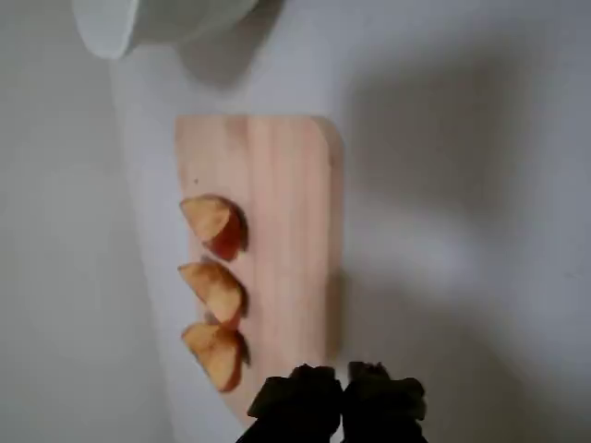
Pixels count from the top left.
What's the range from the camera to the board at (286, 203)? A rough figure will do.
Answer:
About 7 inches
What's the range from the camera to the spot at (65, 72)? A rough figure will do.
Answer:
About 17 inches
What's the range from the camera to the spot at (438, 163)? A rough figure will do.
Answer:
About 4 inches
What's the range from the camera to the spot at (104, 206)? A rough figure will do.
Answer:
About 19 inches
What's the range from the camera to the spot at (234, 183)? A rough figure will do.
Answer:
About 8 inches
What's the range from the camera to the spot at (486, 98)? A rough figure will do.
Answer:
About 4 inches
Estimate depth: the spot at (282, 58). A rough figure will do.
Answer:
About 6 inches
